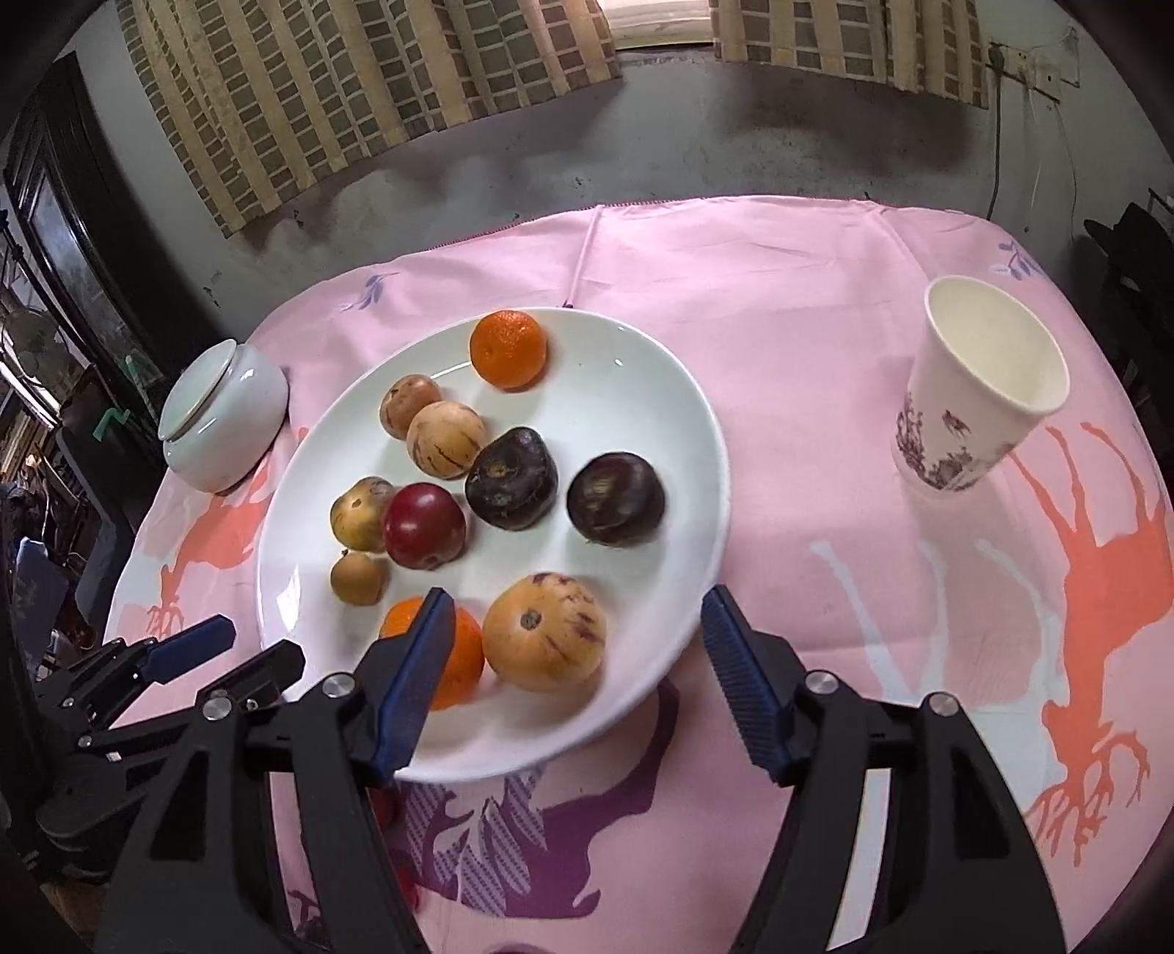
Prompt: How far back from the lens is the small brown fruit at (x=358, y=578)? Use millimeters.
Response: 192 millimeters

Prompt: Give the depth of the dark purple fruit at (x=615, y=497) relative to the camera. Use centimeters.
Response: 18.2 centimeters

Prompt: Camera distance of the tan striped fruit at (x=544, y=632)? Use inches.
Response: 5.8 inches

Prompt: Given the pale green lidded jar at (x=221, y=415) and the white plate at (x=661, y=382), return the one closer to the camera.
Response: the white plate

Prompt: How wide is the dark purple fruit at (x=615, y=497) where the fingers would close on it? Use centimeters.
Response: 4.1 centimeters

